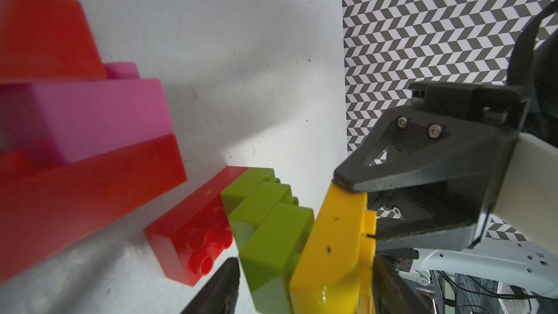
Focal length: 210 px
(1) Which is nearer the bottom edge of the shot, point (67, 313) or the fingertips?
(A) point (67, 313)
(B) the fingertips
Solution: (A)
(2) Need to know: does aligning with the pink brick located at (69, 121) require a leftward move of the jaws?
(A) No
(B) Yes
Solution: (B)
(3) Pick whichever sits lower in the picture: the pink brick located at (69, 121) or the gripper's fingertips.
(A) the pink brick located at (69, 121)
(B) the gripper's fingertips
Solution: (B)
